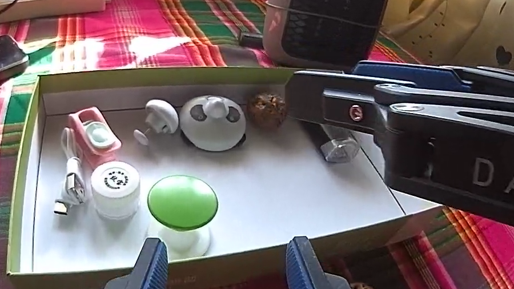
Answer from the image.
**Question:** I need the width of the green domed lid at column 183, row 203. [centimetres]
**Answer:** Somewhere near 3.3 centimetres.

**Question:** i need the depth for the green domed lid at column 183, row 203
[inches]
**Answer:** 6.3 inches or so.

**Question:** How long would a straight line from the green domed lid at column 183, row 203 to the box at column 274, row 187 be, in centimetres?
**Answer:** ~8.1 centimetres

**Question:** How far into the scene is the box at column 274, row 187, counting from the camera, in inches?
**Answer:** Approximately 8.8 inches.

